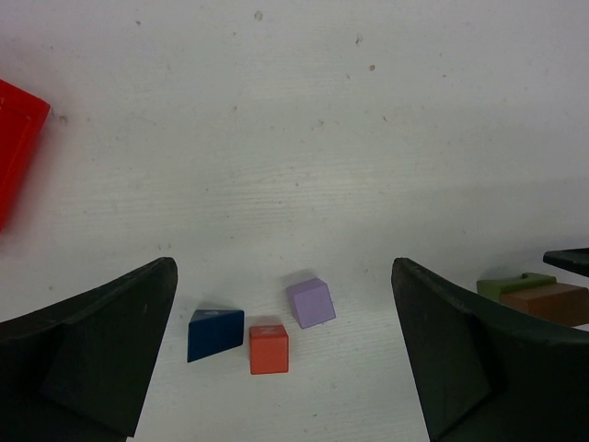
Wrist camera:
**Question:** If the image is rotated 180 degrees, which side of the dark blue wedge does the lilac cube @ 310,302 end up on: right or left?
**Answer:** left

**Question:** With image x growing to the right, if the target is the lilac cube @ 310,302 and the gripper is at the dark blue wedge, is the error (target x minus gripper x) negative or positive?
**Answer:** positive

